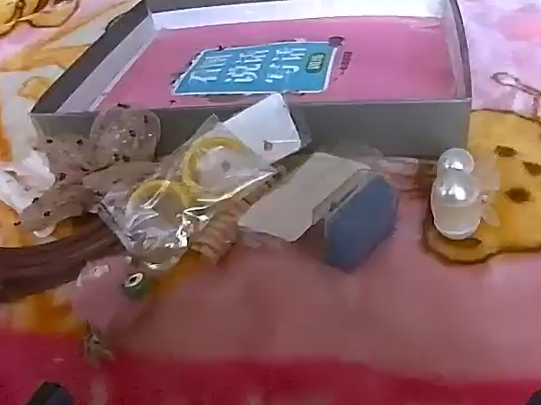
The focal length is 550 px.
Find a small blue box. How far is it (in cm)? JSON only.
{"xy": [359, 208], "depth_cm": 25.9}
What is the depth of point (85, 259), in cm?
29.0
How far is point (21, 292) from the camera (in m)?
0.277
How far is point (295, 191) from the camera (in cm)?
28.6
